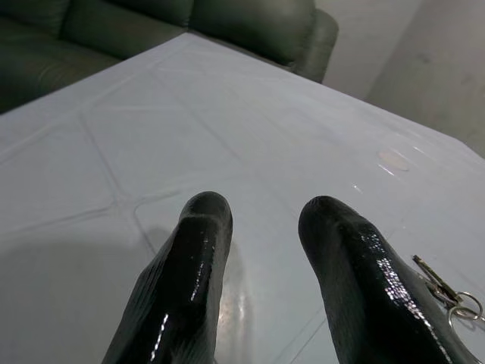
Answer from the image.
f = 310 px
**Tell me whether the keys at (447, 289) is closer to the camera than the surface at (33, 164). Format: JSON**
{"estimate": false}

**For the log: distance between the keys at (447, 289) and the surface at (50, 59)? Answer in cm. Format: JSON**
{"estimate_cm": 118.5}

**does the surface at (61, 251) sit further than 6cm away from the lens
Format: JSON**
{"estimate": true}

